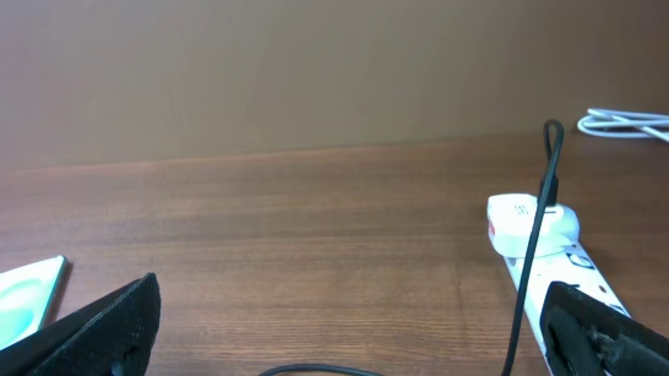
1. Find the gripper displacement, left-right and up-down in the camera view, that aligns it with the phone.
Left 31.8cm, then down 21.2cm
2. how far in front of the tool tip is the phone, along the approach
19.8cm
